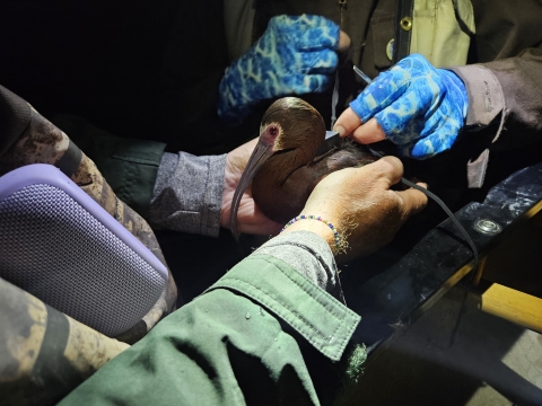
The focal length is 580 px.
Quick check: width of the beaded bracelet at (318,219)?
0.4 centimetres
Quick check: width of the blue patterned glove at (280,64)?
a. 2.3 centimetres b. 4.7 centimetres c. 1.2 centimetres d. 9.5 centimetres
d
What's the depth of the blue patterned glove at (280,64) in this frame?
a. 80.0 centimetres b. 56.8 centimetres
a
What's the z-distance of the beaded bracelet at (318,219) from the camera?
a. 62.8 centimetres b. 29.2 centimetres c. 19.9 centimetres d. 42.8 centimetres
a
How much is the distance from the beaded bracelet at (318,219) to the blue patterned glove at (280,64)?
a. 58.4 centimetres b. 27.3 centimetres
b
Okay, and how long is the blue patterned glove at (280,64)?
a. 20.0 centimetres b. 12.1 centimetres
a
